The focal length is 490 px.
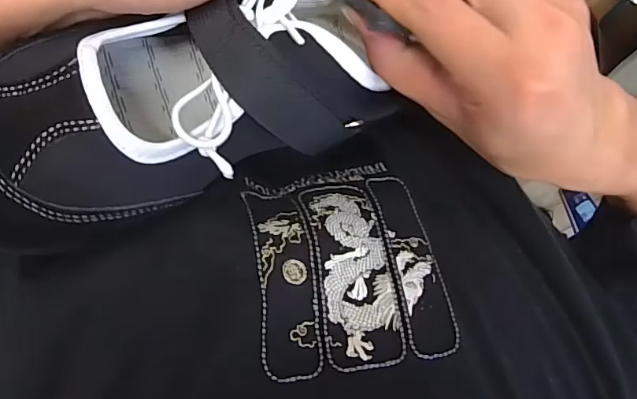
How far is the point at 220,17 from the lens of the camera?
0.159m

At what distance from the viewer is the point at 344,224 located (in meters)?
0.193

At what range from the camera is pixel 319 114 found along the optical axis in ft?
0.585

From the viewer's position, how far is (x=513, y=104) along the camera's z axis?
0.493 ft

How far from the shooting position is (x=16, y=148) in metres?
0.122

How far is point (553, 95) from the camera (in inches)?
6.01
